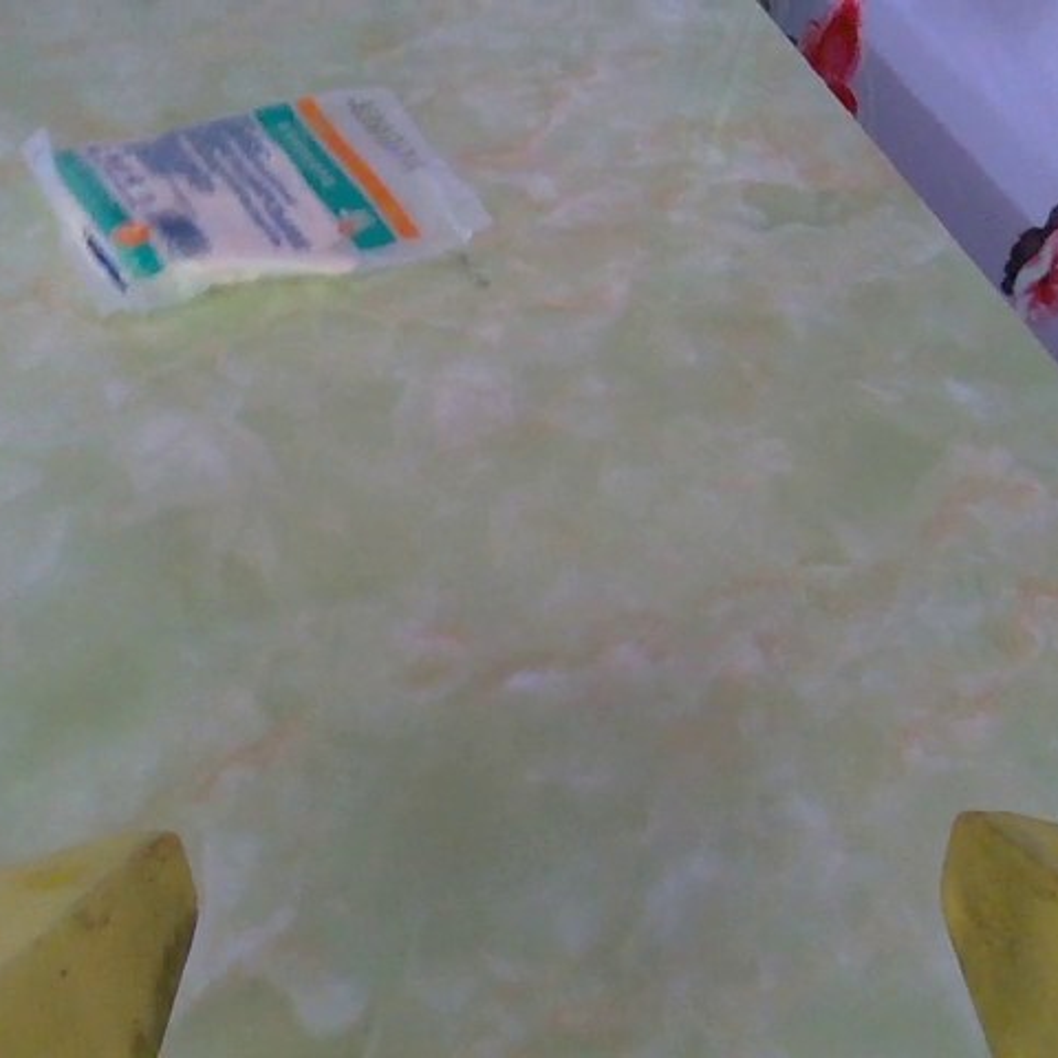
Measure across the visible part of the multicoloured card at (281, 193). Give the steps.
Actual size: about 12.6 cm
Opposite edges: (61, 223), (452, 170)
Apparent size = sqrt((452 - 61)^2 + (223 - 170)^2) = 395 px
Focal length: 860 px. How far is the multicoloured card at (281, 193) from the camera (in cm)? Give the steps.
Distance = focal length * actual size / apparent size = 860 * 12.6 / 395 = 27.4 cm
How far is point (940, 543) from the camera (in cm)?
24.2
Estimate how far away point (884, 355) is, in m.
0.283
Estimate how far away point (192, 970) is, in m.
0.159
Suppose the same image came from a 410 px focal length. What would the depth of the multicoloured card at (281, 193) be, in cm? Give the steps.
Distance = focal length * actual size / apparent size = 410 * 12.6 / 395 = 13.1 cm
